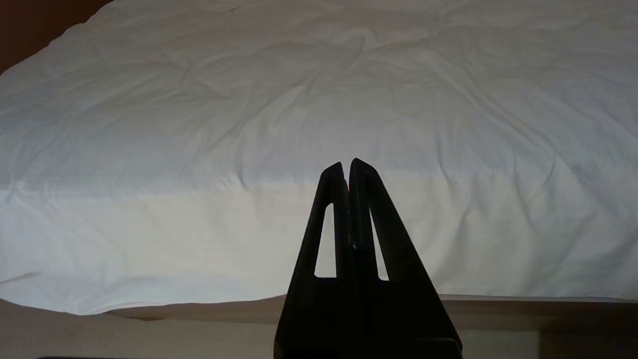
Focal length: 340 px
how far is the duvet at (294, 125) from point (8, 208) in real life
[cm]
41.9 cm or so.

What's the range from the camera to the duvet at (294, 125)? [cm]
About 42.5 cm.

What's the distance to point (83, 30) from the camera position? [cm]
Close to 86.3 cm.

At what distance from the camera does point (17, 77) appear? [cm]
Depth: 67.9 cm.

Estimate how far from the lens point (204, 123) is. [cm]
45.3 cm, roughly.

